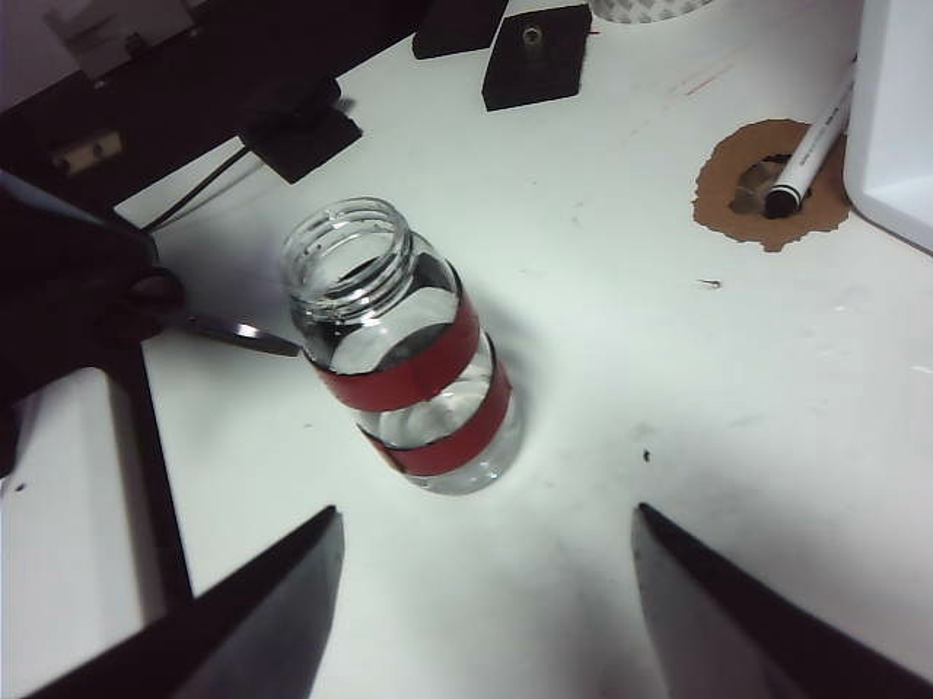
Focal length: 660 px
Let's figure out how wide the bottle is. 6.0 cm
